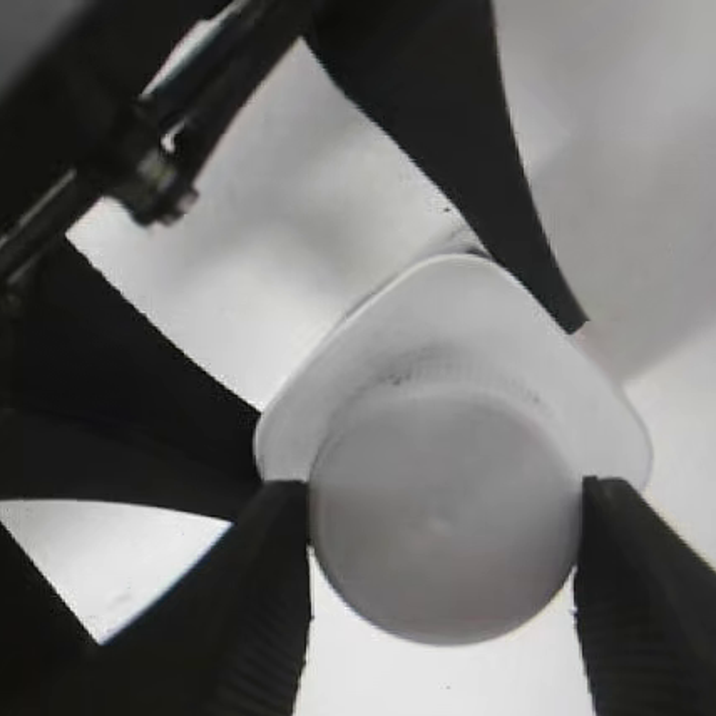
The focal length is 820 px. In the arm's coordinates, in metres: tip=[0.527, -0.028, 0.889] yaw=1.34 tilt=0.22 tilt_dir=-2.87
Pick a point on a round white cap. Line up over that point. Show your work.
Round white cap: at (439, 516)
Where the gripper would land: (447, 543)
Error right in the image ≈ -0.001 m
Error up in the image ≈ 0.006 m
Image right, in the arm's axes = (cos(yaw), sin(yaw)) = (cos(1.34), sin(1.34)) = (0.229, 0.973)
Image up, in the arm's axes = (-sin(yaw), cos(yaw)) = (-0.973, 0.229)
Move = error right * image right + error up * image up = -0.001 * (0.229, 0.973) + 0.006 * (-0.973, 0.229) = (-0.006, 0.000) m
Goal = tip + move = (0.527, -0.028) + (-0.006, 0.000) = (0.521, -0.028) m
Distance to move = sqrt((-0.006)^2 + 0.000^2) = 0.006 m
Lined up before the move (within 0.02 m)? 0.006 < 0.02, so yes
